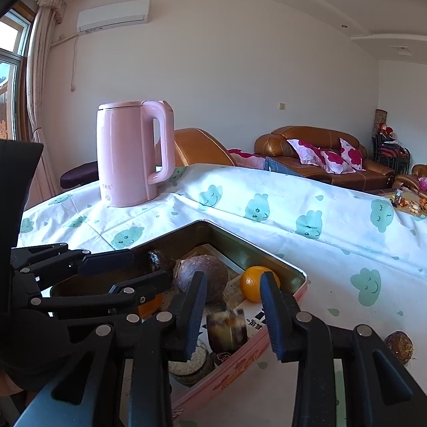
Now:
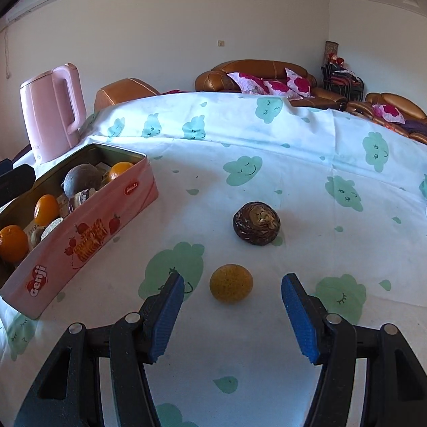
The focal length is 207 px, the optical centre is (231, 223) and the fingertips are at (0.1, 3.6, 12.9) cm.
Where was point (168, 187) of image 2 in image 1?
[309, 303]
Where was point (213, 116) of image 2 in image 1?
[332, 215]
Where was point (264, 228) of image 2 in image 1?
[406, 357]
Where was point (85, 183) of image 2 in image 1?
[216, 286]
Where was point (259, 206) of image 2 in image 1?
[403, 337]
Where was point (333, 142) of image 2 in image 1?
out of view
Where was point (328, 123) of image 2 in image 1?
out of view
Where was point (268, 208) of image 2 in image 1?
[408, 339]
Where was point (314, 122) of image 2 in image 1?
[418, 235]
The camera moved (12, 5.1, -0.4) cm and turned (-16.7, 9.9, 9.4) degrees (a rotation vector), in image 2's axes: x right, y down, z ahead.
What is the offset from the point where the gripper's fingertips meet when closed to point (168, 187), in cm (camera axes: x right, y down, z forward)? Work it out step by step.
Same point in image 1: (309, 303)
Lens distortion: too large to triangulate
Depth by eye ≈ 22.2 cm
Right of the camera ≈ -7.1 cm
Down from the camera ≈ -4.1 cm
Offset = (right, down, depth) − fingertips = (-7.1, -4.1, 22.2) − (0.1, 3.6, 12.9) = (-7.2, -7.7, 9.3) cm
Between the fingers? no
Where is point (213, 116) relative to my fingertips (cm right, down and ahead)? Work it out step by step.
Same point in image 1: (332, 215)
Lens distortion: too large to triangulate
Depth by eye ≈ 29.8 cm
Right of the camera ≈ -2.9 cm
Down from the camera ≈ -17.2 cm
Offset = (right, down, depth) − fingertips = (-2.9, -17.2, 29.8) − (0.1, 3.6, 12.9) = (-3.0, -20.8, 16.9) cm
Between the fingers? no
